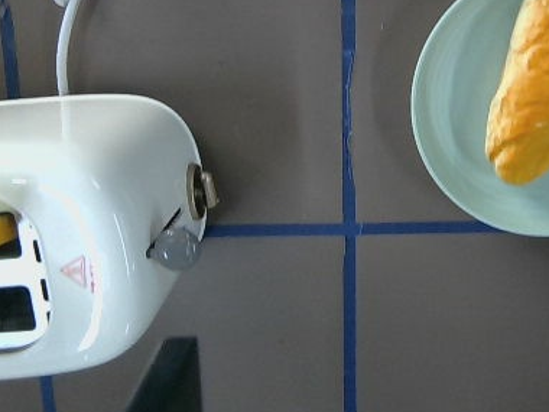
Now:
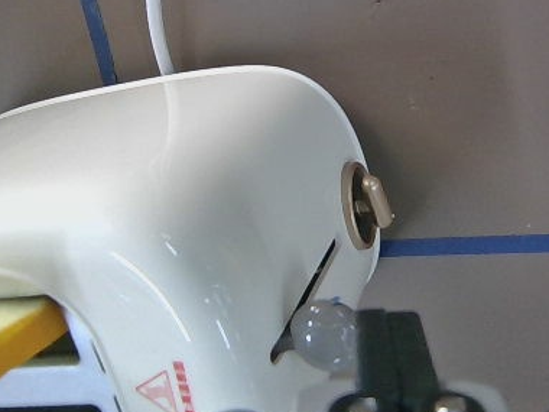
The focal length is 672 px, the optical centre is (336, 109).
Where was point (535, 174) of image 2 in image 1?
[310, 183]
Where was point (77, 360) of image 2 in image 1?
[18, 257]
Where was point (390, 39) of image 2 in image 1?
[226, 89]
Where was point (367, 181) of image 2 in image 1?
[203, 175]
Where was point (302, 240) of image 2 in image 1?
[163, 201]
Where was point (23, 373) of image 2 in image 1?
out of view
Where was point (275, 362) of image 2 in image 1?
[146, 259]
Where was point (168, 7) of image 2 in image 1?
[71, 50]
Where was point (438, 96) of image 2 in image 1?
[253, 128]
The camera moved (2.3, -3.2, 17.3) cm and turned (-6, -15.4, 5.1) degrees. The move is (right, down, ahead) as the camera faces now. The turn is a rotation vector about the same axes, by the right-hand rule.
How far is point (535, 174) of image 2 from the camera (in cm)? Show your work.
Match in image 1: (310, 183)
Lens distortion: small
Without the rotation = (310, 183) rotated by (6, 15.4, -5.1) degrees = (497, 107)
Parallax in y = 107 - 174 = -67 px
Pixels from centre = 107 - 109 = -2 px
Depth = (focal length * move down - pixels from centre * move ahead) / parallax = (672 * (-3.2) - (-2) * 17.3) / (-67) = (-2150.4 - (-34.6)) / (-67) = -2115.8 / (-67) = 31.6 cm
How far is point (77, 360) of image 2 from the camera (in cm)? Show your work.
Match in image 1: (18, 257)
Lens distortion: small
Without the rotation = (18, 257) rotated by (6, 15.4, -5.1) degrees = (232, 193)
Parallax in y = 193 - 360 = -167 px
Pixels from centre = 193 - 109 = 84 px
Depth = (focal length * move down - pixels from centre * move ahead) / parallax = (672 * (-3.2) - 84 * 17.3) / (-167) = (-2150.4 - 1453.2) / (-167) = -3603.6 / (-167) = 21.6 cm
